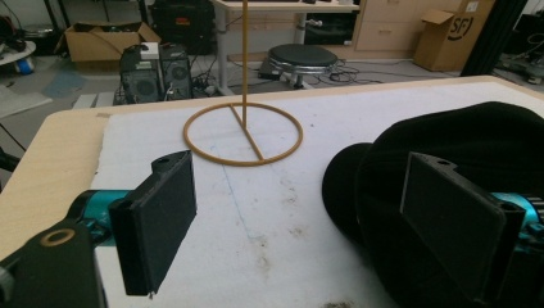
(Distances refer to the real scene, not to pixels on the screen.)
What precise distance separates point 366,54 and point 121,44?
2315 millimetres

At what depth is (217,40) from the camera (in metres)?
1.719

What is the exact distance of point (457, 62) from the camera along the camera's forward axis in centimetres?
284.3

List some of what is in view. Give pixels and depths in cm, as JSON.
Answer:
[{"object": "hat", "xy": [461, 141], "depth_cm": 20.2}]

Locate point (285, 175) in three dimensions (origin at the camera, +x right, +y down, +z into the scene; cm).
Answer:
(1.6, 2.5, 30.8)

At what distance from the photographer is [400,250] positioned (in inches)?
7.31

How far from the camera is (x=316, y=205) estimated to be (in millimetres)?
272

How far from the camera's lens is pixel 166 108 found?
438 millimetres

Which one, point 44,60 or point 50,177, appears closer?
point 50,177

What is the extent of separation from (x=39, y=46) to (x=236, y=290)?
2985 mm

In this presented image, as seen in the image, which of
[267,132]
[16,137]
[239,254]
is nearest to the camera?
[239,254]

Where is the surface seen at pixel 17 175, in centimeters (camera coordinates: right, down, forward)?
(-27.4, 2.4, 29.7)

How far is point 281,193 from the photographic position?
28.5 cm

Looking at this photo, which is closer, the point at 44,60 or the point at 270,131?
the point at 270,131

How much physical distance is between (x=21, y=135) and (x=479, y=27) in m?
3.710

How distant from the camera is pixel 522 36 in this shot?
122.88 inches

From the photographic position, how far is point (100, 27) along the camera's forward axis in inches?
85.44

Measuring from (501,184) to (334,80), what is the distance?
7.640ft
